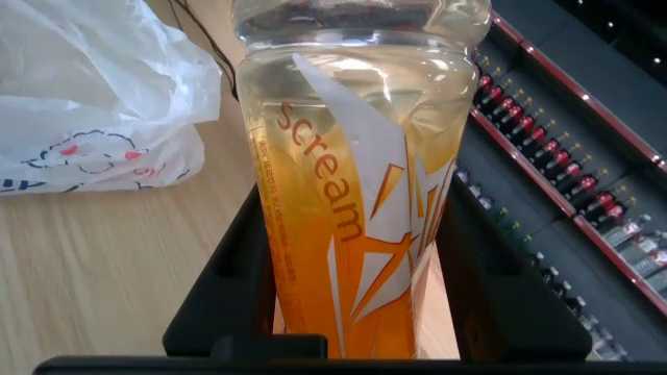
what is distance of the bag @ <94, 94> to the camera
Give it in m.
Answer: 0.283m.
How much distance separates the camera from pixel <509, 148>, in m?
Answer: 1.633m.
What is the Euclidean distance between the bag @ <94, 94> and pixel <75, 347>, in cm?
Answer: 20.5cm.
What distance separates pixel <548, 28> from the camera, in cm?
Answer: 166.4cm.
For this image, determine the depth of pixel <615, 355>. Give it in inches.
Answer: 56.5in.
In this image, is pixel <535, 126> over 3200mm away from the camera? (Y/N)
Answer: N.
